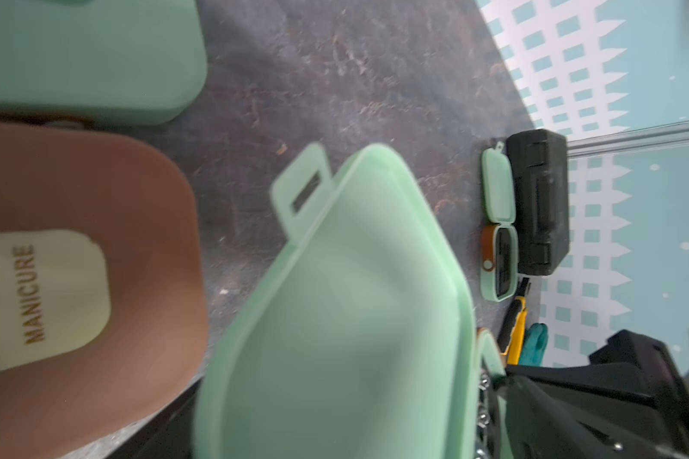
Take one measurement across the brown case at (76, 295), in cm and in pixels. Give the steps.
Actual size ≈ 10.4 cm
Endpoints: (76, 131), (76, 448)
Apparent size = 448 - 131 = 317 px
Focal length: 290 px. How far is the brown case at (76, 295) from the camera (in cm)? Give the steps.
Distance = focal length · actual size / apparent size = 290 · 10.4 / 317 = 9.5 cm
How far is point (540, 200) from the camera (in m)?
0.501
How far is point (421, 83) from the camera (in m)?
0.313
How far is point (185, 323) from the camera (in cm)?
12.5
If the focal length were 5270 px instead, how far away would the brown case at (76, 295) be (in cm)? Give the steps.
Distance = focal length · actual size / apparent size = 5270 · 10.4 / 317 = 172.9 cm
